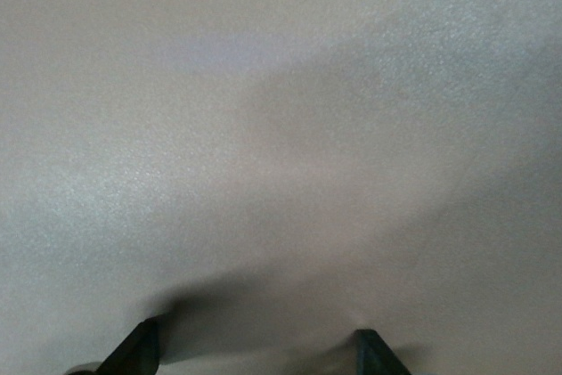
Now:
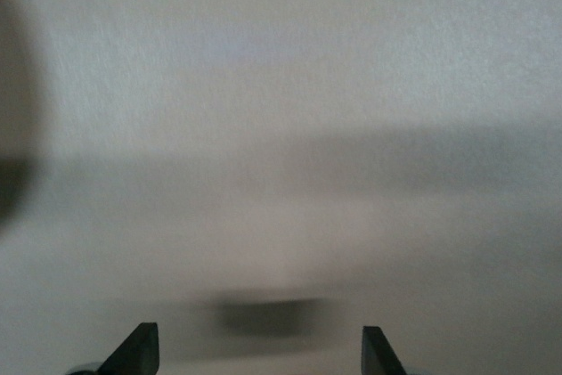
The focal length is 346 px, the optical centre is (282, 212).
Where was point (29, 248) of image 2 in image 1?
out of view
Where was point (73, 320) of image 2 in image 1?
out of view
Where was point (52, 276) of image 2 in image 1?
out of view
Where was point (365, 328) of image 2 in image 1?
on the gripper
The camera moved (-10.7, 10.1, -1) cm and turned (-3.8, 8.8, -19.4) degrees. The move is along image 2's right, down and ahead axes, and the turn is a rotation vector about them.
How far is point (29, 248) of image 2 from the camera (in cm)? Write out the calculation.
In image 1: out of view, so can't triangulate
Depth by eye ≈ 16.9 cm
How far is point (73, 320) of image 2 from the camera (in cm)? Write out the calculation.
In image 1: out of view, so can't triangulate
Depth by eye ≈ 18.0 cm
